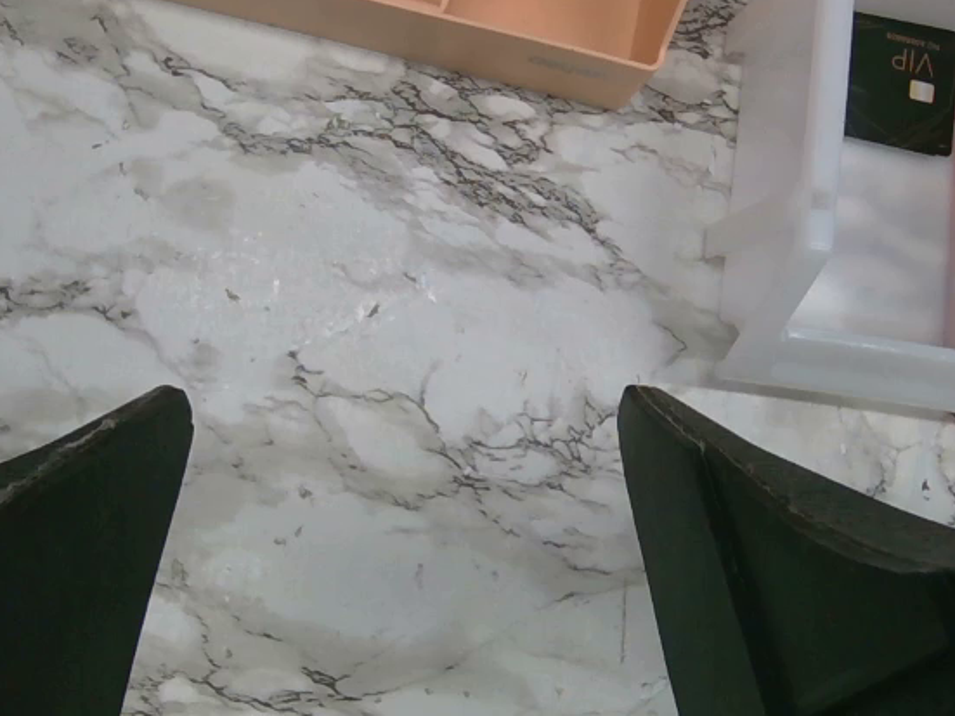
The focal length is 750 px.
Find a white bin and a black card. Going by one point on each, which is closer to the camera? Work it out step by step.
White bin: pixel (777, 144), depth ≈ 26.4 cm
Black card: pixel (903, 78), depth ≈ 32.3 cm
Depths: 26.4 < 32.3
Closer to the camera: white bin
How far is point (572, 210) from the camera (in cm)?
30.9
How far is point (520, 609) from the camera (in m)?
0.291
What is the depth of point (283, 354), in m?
0.293
